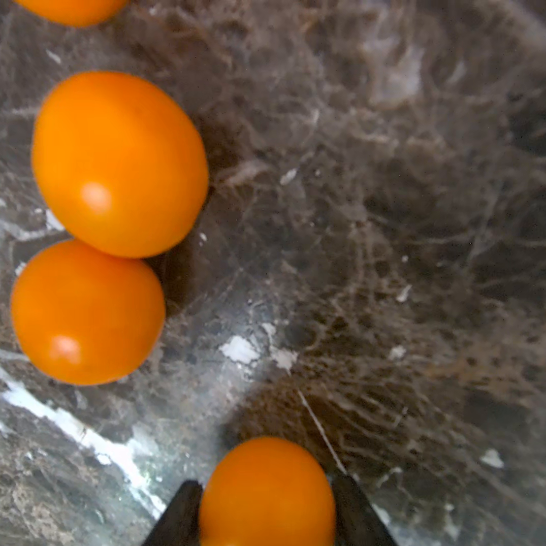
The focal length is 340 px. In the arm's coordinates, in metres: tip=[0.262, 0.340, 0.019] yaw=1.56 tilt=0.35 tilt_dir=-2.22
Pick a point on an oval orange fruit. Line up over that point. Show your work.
Oval orange fruit: pixel (266, 519)
Spot straight below the gripper: (269, 498)
Offset right in the picture ≈ 0.005 m
Offset up in the picture ≈ 0.014 m (as if seen from straight overhead; perspective puts the point's pixel below the landing spot)
Picture right, in the arm's axes = (cos(yaw), sin(yaw)) = (cos(1.56), sin(1.56)) = (0.011, 1.000)
Picture up, in the arm's axes = (-sin(yaw), cos(yaw)) = (-1.000, 0.011)
Move = offset right × picture right + offset up × picture up = 0.005 × (0.011, 1.000) + 0.014 × (-1.000, 0.011) = (-0.014, 0.005) m
New position = tip + move = (0.262, 0.340) + (-0.014, 0.005) = (0.248, 0.345) m
Length of the move = √((-0.014)² + 0.005²) = 0.015 m
Lined up before the move (within 0.02 m)? 0.015 < 0.02, so yes
